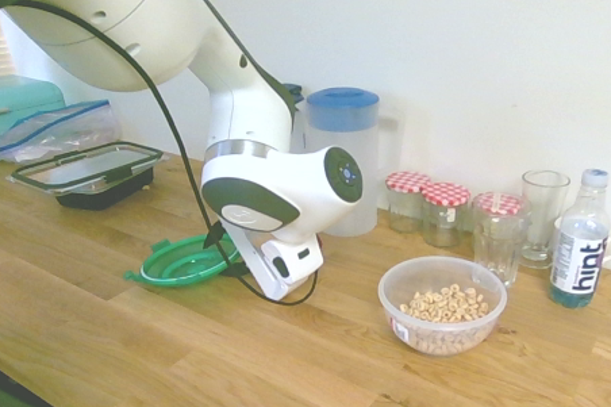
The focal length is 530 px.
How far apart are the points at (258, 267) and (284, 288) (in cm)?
5.8
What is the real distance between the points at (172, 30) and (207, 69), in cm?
17.0
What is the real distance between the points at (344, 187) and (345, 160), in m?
0.037
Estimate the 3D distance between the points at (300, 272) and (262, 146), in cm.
19.7
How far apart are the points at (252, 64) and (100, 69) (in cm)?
22.3
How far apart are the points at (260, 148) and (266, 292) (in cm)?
26.1
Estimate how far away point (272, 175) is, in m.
0.570
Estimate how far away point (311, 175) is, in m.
0.582
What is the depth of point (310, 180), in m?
0.583
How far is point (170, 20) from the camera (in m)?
0.379
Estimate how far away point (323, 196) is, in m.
0.590
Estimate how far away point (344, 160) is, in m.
0.610
